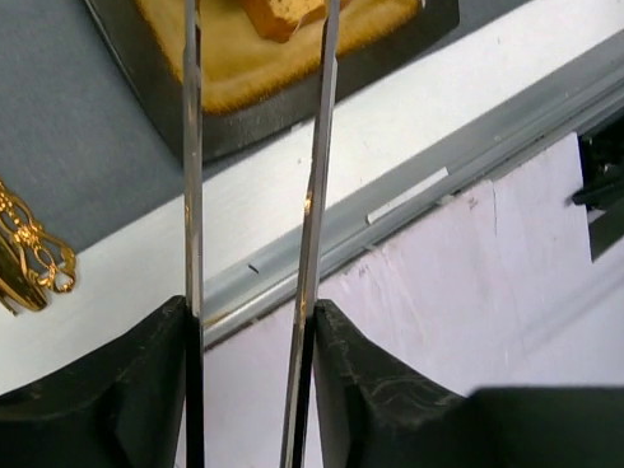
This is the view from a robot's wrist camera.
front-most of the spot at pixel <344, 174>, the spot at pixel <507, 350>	the spot at pixel <344, 174>
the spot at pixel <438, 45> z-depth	334 mm
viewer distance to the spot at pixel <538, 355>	453 mm
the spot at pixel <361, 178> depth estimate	330 mm
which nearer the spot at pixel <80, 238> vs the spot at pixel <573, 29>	the spot at pixel <80, 238>
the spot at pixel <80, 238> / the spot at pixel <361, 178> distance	175 mm
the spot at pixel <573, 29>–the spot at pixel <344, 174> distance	217 mm
